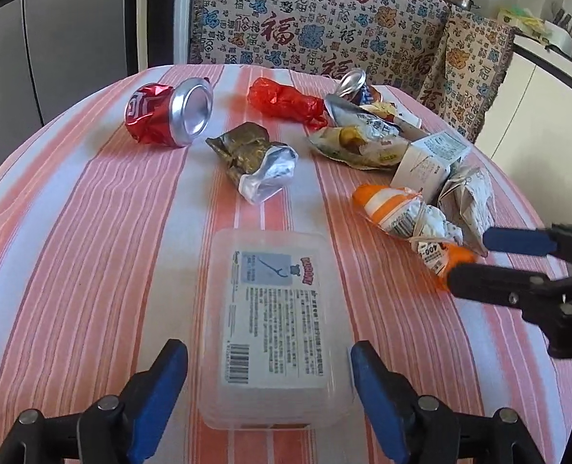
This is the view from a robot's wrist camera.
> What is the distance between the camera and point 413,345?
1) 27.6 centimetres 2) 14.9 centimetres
2) 14.9 centimetres
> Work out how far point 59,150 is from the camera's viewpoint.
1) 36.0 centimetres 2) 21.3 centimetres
2) 21.3 centimetres
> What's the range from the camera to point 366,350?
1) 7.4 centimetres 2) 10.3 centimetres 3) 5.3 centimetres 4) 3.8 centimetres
2) 10.3 centimetres
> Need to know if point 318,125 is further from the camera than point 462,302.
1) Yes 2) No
1) Yes
